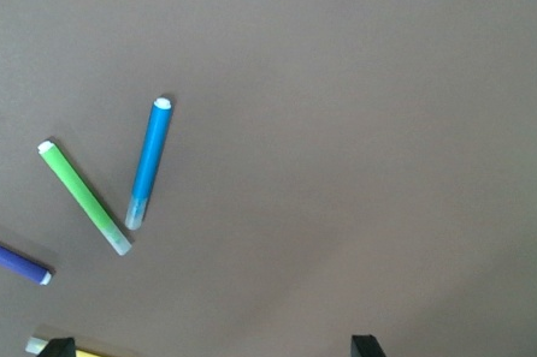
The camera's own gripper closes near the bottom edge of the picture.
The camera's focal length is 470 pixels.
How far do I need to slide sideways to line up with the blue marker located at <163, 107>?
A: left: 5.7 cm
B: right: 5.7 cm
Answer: A
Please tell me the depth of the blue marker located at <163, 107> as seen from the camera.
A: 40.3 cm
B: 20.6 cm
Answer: A
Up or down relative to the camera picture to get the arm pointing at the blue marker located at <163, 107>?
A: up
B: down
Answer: A
